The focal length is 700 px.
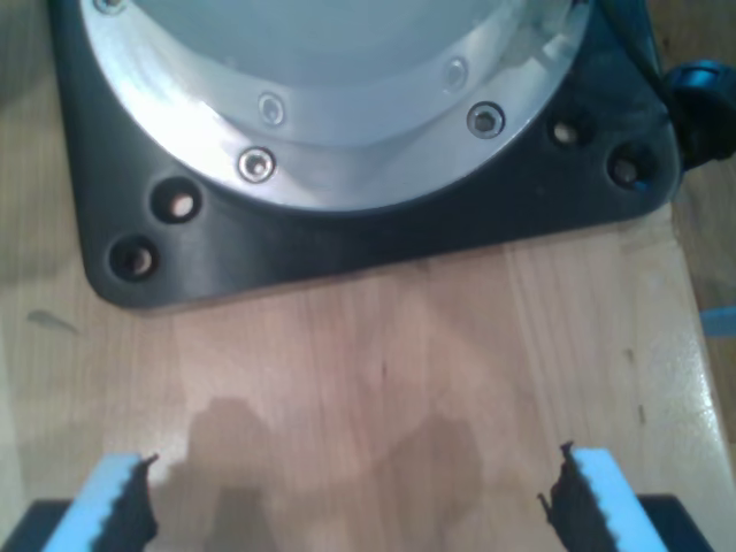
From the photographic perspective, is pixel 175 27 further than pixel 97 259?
No

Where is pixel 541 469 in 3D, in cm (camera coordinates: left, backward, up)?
(-4.1, -16.8, -4.5)

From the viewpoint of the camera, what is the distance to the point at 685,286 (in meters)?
0.171

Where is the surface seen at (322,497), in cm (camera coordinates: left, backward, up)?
(1.1, -16.9, -5.2)

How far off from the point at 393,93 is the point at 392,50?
15mm

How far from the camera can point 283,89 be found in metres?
0.110

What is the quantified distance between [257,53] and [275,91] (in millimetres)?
14

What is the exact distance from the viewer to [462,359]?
0.171 metres

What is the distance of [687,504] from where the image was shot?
0.167m

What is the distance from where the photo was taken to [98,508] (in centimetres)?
11.0

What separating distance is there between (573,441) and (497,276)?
0.043m

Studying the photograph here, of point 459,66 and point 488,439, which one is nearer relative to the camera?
point 459,66

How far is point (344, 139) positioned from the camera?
0.131 metres

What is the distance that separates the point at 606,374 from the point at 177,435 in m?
0.105

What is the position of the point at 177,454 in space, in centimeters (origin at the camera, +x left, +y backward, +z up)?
(4.7, -17.1, -4.2)

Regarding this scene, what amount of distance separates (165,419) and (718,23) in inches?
34.81

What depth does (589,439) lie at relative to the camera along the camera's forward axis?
16.9 cm

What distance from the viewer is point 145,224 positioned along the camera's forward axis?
0.562ft

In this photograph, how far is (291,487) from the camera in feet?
0.557

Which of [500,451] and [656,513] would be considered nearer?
[656,513]

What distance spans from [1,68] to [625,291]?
167mm
